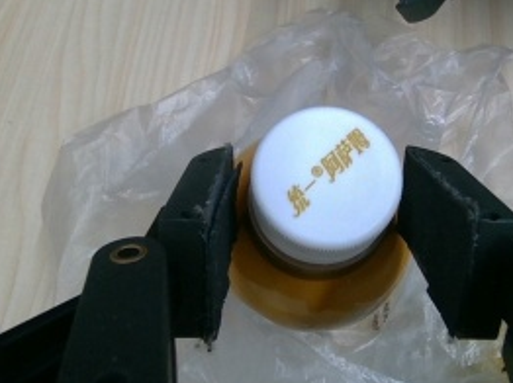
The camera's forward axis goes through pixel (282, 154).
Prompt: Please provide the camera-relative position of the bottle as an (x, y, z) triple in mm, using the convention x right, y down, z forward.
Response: (7, 18, 78)

